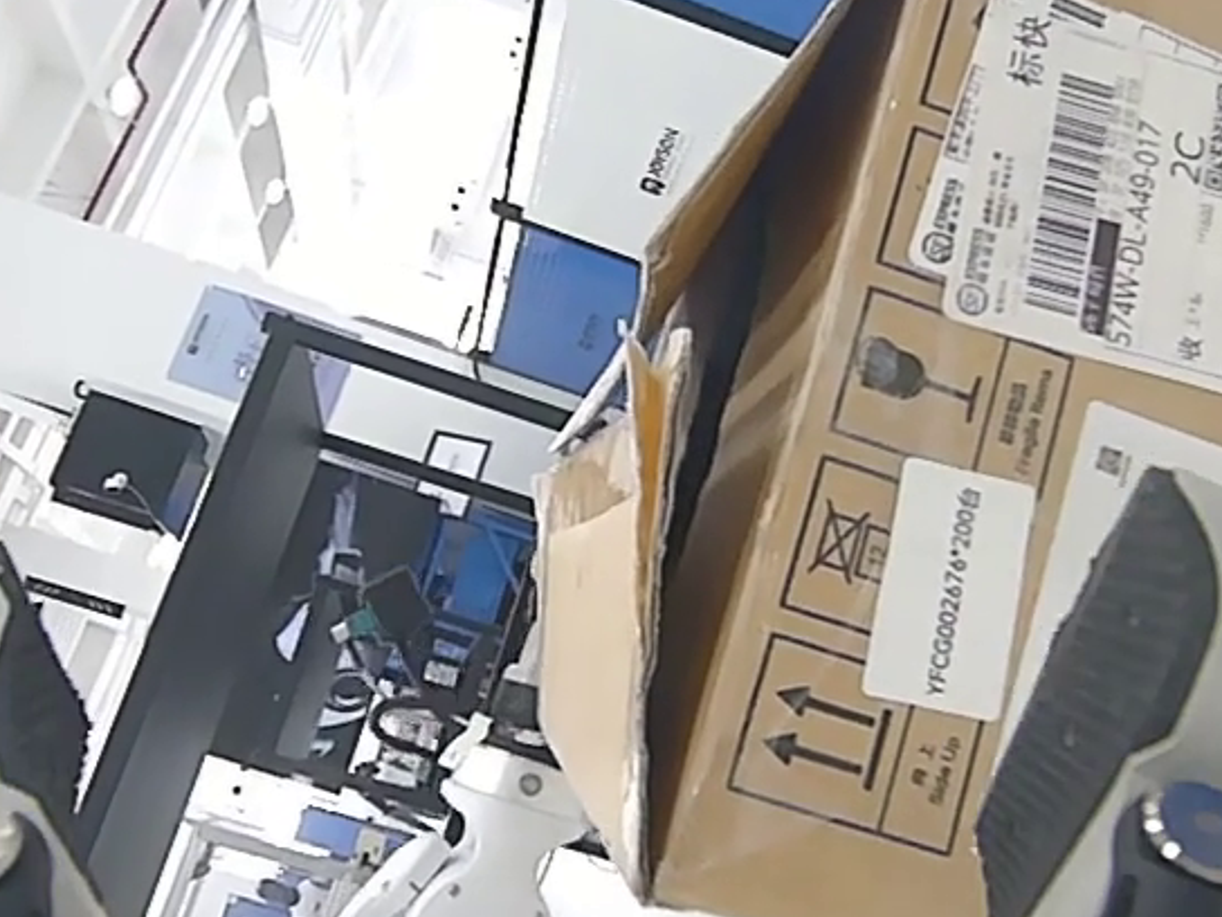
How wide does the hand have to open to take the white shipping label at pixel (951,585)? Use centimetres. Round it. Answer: 3
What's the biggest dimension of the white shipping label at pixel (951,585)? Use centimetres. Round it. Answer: 5
